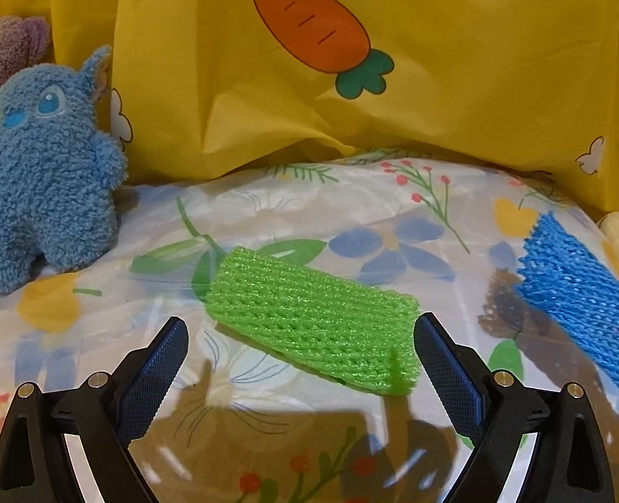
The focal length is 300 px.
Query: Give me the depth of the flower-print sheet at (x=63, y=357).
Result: It's about 13.5 cm away.
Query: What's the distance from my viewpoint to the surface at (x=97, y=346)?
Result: The depth is 14.7 cm.
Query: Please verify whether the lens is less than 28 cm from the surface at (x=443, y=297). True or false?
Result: True.
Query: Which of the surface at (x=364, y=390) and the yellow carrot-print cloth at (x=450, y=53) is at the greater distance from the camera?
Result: The more distant is the yellow carrot-print cloth at (x=450, y=53).
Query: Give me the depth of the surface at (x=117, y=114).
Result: About 19.9 cm.
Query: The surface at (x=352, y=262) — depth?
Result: 21.6 cm.
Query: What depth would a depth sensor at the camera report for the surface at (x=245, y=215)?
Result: Estimated at 23.9 cm.
